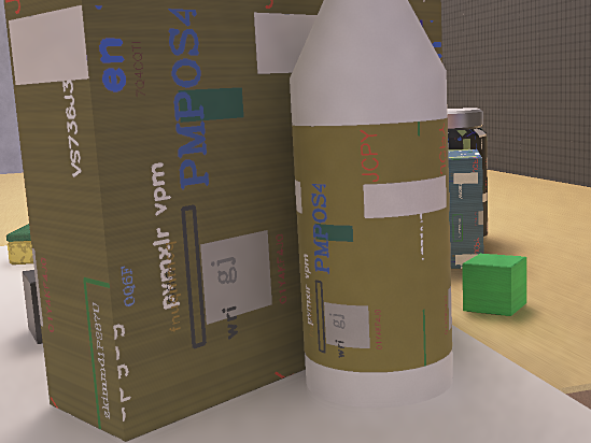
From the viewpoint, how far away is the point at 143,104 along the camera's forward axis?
0.295 meters

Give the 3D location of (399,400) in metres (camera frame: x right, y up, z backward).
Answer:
(0.042, -0.073, -0.320)

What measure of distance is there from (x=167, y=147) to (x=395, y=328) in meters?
0.114

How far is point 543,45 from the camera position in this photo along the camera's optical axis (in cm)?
99.1

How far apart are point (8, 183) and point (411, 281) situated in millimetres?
1162

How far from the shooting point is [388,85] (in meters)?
0.299

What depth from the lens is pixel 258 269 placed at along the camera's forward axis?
1.123 feet

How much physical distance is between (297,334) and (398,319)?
0.210ft

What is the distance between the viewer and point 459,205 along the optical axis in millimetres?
542

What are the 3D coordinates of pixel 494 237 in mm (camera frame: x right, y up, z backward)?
(167, -13, -660)

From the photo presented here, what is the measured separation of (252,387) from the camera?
1.132 feet

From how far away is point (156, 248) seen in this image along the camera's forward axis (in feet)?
0.999

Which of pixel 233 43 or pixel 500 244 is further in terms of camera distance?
pixel 500 244

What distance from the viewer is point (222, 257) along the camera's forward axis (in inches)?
12.89

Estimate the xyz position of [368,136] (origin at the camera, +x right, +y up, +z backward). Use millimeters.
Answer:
(28, 33, -302)

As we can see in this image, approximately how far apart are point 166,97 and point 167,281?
0.071 meters

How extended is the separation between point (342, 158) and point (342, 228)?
0.091 feet

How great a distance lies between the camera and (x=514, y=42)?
105.8 centimetres

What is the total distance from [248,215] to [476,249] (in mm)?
256
